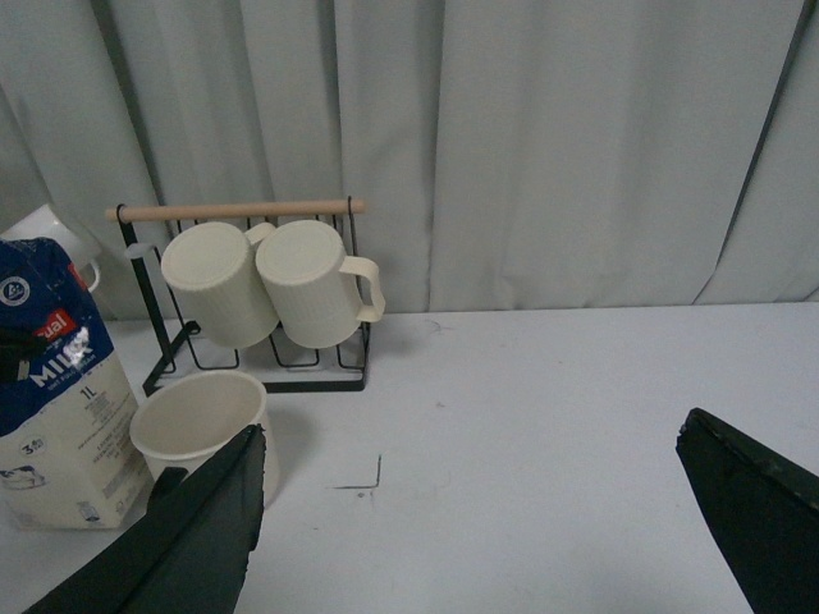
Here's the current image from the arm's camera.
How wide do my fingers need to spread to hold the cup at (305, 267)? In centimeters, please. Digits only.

9

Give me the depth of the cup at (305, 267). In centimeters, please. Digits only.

42

